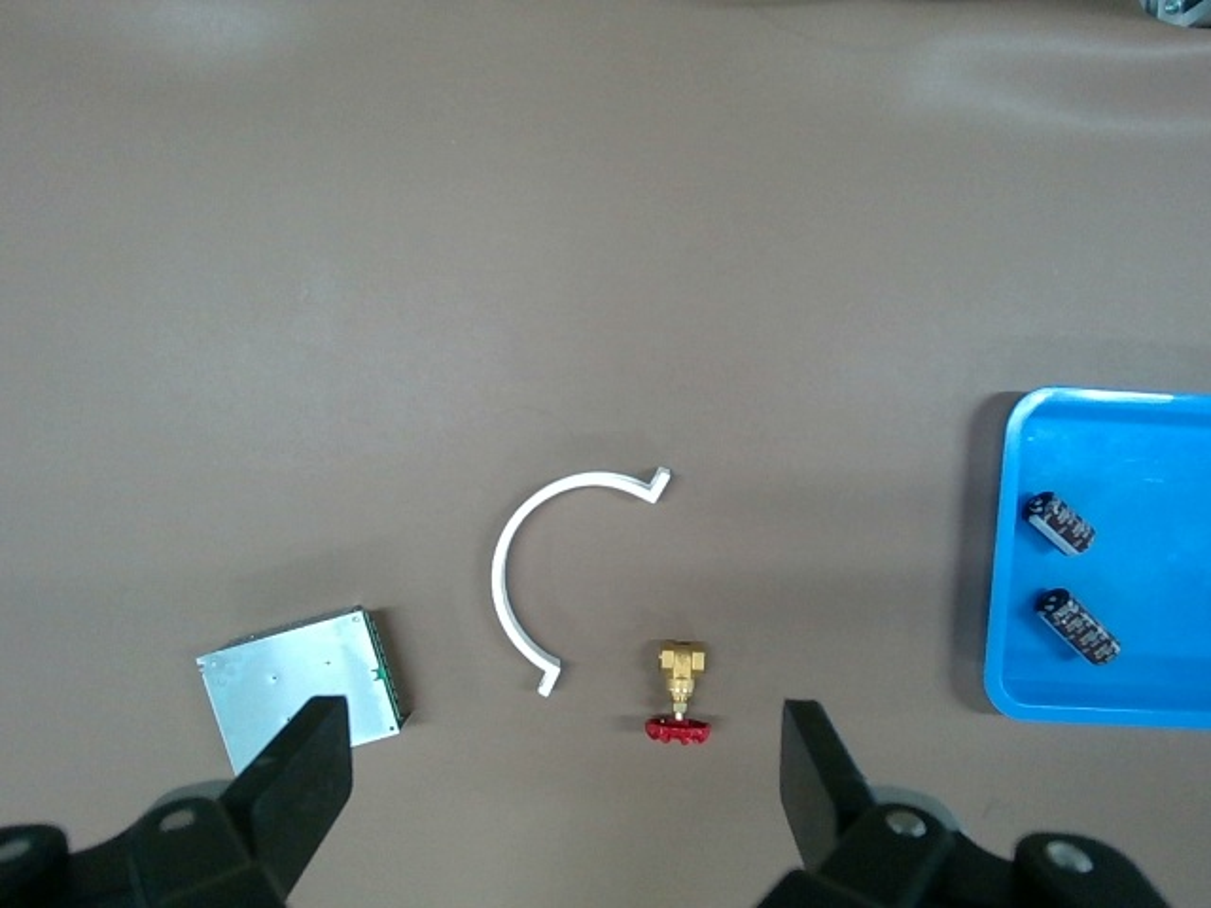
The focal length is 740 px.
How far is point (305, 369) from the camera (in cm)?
57.2
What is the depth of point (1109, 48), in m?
0.578
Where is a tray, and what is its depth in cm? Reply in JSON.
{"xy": [1119, 568], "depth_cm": 59.8}
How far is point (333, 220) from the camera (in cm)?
56.6
